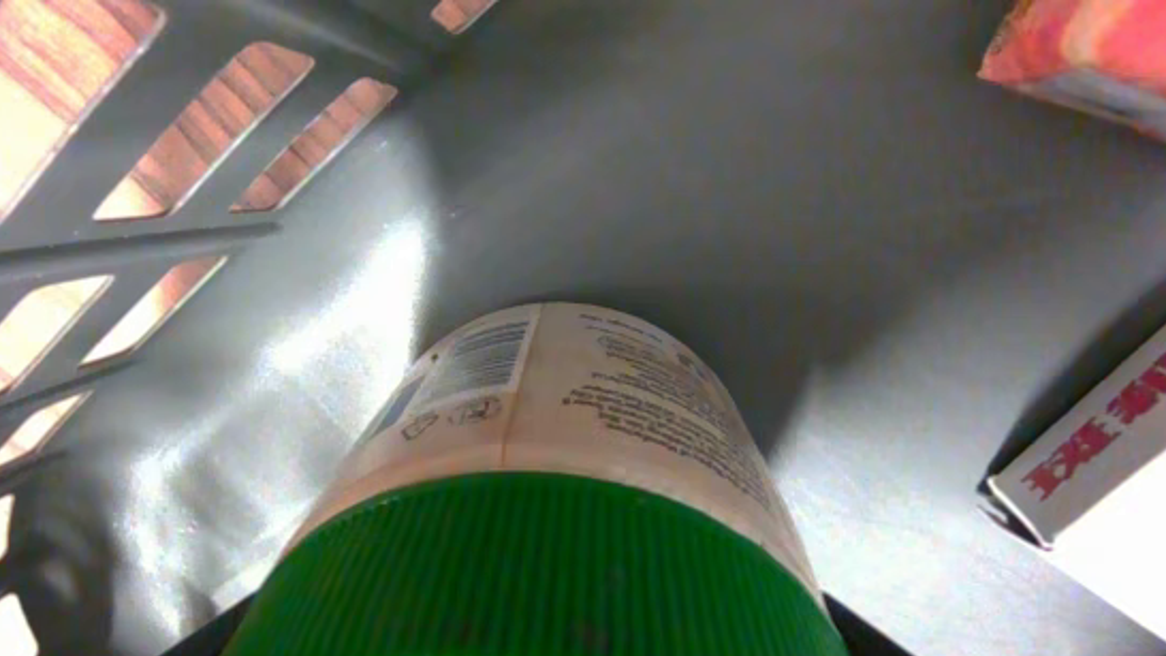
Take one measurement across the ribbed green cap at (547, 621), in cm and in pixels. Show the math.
Real size ≈ 5.7 cm
Endpoints: (244, 621), (827, 621)
Size in the image = 827 - 244 = 583 px
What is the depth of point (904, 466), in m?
0.126
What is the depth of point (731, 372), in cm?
12.3
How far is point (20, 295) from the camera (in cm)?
6.8
